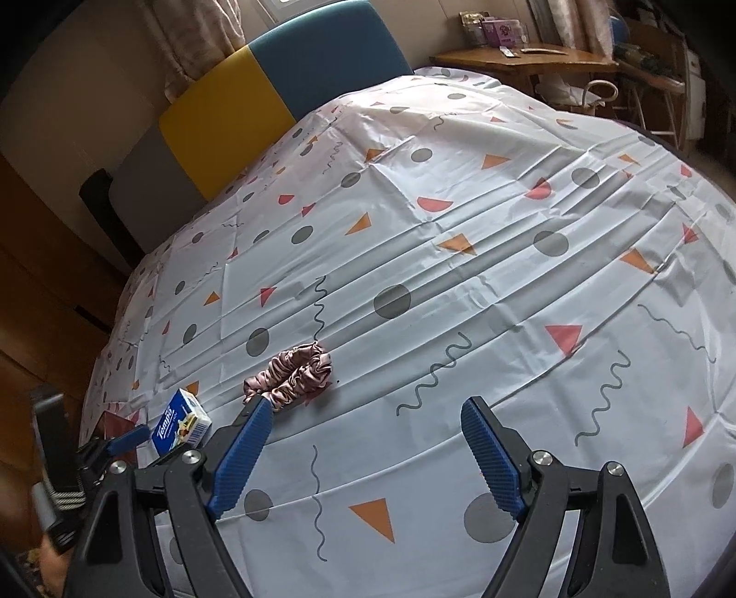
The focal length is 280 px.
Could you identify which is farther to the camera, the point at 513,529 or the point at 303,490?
the point at 303,490

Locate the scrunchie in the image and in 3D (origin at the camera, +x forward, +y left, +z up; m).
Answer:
[292, 375], at (0.210, 0.056, -0.041)

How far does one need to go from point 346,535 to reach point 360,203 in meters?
0.32

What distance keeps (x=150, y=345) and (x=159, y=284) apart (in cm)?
16.6

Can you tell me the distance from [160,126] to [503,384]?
1.07m

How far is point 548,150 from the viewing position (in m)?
0.22

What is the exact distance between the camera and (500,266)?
0.651 feet

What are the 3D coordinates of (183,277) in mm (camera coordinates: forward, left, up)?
(450, 344, 83)

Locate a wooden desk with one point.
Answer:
(524, 60)

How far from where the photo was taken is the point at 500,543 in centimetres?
10.8

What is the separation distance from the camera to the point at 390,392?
18.7 centimetres

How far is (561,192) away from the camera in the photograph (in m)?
0.20

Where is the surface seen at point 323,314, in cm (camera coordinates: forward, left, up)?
(24.7, 3.7, 0.6)

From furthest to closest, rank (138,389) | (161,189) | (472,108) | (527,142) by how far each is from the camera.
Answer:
(161,189)
(138,389)
(472,108)
(527,142)

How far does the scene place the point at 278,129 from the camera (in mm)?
647

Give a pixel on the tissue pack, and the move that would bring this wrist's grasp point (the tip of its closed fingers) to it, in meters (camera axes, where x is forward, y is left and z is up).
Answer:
(182,422), offset (0.087, 0.177, -0.061)

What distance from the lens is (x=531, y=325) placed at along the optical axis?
16.7 centimetres

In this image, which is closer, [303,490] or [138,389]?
[303,490]

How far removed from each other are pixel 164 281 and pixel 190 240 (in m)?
0.10

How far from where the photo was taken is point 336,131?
1.309 feet
